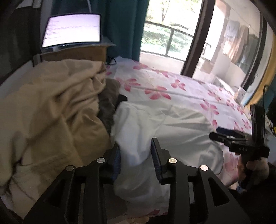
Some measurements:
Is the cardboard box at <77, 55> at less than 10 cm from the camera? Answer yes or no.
no

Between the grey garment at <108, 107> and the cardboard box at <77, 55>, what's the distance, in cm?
28.3 cm

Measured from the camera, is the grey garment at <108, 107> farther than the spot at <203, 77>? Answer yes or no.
no

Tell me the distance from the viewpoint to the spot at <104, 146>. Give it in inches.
5.3 in

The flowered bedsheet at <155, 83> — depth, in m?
0.437 m

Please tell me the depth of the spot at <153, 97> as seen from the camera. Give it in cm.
35.6 cm

